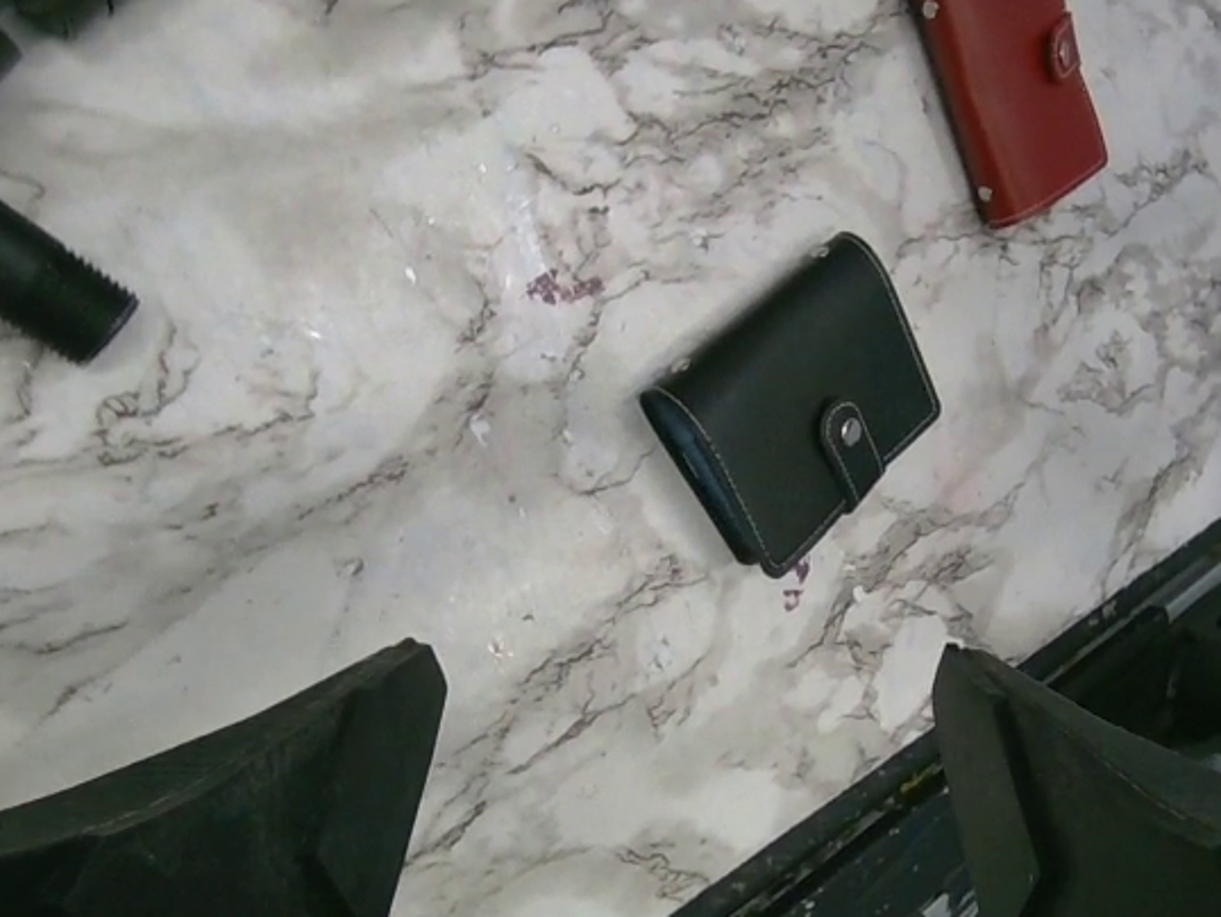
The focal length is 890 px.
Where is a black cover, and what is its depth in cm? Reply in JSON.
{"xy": [795, 407], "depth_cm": 29.6}
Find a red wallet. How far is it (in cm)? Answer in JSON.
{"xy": [1006, 55], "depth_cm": 35.3}
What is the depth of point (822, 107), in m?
0.324
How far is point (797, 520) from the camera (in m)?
0.301
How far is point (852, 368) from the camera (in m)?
0.311
